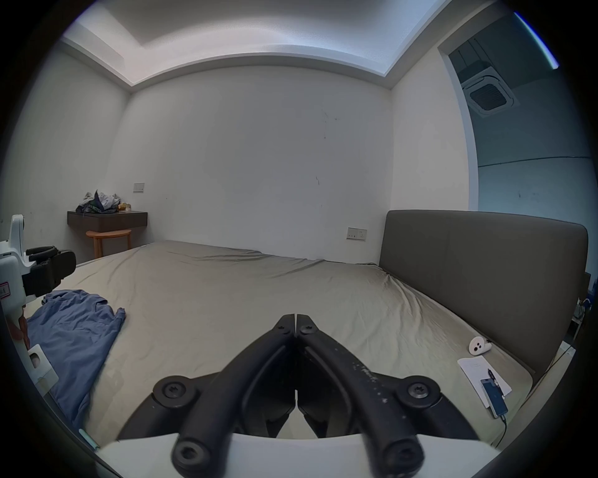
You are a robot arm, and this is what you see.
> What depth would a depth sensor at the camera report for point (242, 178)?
approximately 135cm
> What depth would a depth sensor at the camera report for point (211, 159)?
approximately 131cm
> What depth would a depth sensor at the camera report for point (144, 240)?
approximately 136cm
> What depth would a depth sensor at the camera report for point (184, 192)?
approximately 133cm
